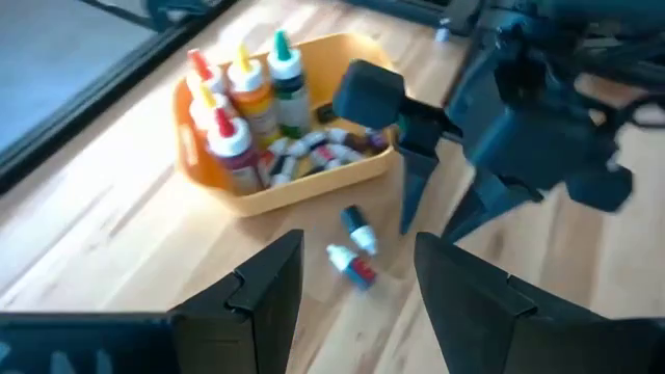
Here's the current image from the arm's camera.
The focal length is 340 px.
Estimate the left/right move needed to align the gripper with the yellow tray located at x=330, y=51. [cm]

left 1.5

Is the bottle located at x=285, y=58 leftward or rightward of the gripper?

left

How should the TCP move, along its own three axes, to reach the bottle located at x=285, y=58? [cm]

left 5.6, up 6.3, forward 23.2

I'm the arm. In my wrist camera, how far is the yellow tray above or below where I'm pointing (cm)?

up 7.2

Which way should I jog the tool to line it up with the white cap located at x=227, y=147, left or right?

left

